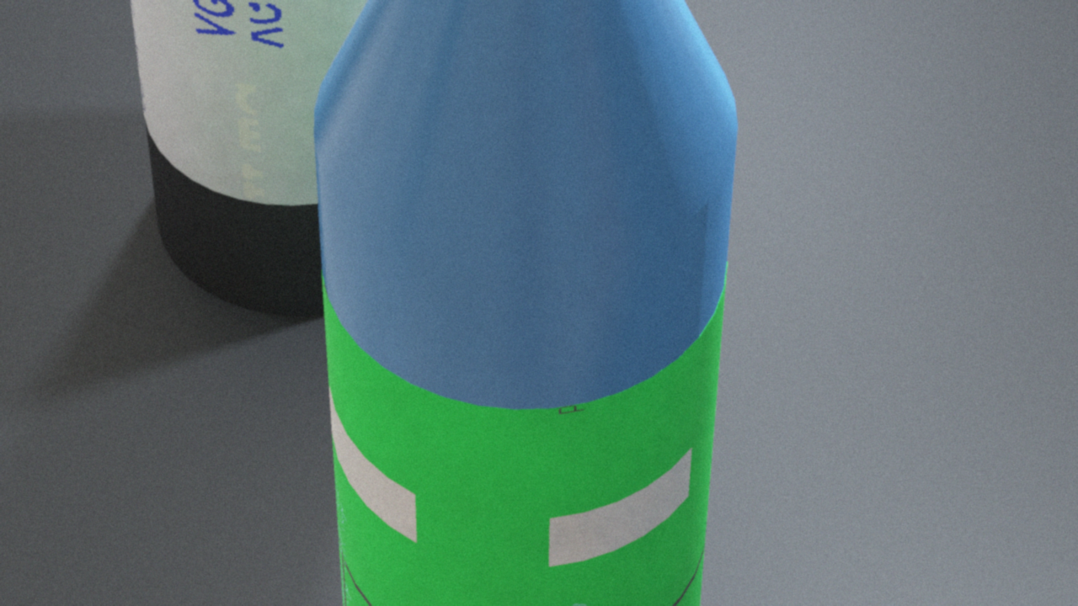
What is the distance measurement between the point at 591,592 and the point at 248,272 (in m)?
0.193

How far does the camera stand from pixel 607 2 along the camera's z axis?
512 millimetres

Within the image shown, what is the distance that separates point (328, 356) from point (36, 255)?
0.704 ft

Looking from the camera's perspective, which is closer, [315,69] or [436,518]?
[436,518]

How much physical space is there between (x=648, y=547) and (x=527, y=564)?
26mm

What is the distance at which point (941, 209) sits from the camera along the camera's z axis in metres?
0.799

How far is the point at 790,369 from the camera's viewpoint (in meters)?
0.761

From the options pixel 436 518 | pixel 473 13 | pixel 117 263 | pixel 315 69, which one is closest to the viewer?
pixel 473 13

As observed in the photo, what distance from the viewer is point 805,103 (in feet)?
2.704

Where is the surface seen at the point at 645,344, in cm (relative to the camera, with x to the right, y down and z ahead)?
(1.9, 0.7, 55.2)

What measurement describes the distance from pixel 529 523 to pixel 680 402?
36 millimetres

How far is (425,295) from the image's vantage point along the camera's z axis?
53.8 cm

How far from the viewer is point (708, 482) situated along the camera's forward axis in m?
0.617

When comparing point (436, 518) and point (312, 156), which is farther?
point (312, 156)

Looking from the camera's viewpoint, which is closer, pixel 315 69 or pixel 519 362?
pixel 519 362

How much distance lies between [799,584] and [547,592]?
0.444 ft

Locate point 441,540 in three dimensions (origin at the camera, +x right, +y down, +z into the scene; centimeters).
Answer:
(-1.9, 4.5, 58.8)

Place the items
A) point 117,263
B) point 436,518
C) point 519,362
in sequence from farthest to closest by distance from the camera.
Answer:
point 117,263 → point 436,518 → point 519,362

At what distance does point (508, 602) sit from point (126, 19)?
0.301 m

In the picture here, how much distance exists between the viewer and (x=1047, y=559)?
2.370ft

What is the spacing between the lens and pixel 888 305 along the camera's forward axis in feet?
2.545

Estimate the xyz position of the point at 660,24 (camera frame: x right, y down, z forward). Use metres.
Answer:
(0.021, -0.047, 0.524)

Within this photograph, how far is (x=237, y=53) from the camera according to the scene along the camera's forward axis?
0.706 meters
